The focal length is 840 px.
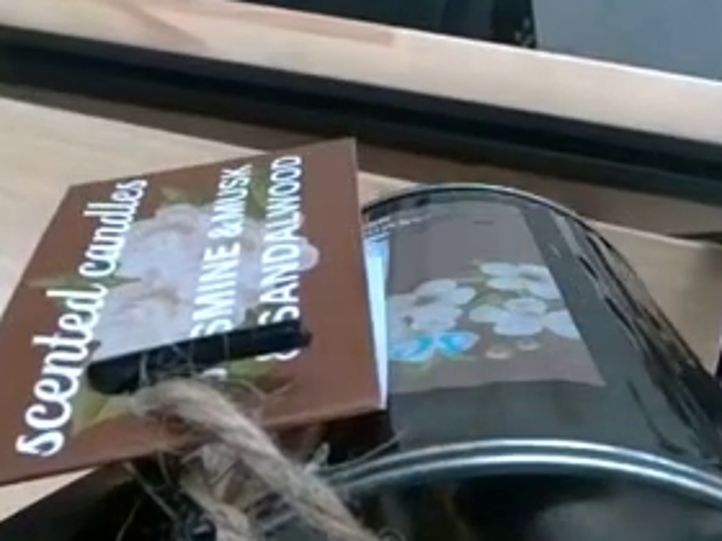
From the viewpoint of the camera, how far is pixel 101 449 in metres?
0.069

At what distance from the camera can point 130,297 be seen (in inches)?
3.41

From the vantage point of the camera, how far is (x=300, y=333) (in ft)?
0.253

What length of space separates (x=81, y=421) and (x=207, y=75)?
233 mm

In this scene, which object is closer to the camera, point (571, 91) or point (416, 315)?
point (416, 315)

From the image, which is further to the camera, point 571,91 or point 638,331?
point 571,91

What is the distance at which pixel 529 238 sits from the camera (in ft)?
0.381

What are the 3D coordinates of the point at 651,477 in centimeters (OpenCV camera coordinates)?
(2.4, 1.7, 6.5)

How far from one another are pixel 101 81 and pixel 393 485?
257 mm

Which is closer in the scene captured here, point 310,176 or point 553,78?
point 310,176

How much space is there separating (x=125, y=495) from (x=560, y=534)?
4.5cm

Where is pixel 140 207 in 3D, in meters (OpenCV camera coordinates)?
(-0.027, -0.008, 0.104)

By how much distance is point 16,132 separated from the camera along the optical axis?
0.612 feet

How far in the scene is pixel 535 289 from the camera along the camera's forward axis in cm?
9.7

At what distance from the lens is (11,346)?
82 mm

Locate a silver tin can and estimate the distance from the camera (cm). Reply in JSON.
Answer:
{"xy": [596, 513], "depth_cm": 6.8}

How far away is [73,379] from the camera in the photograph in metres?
0.076
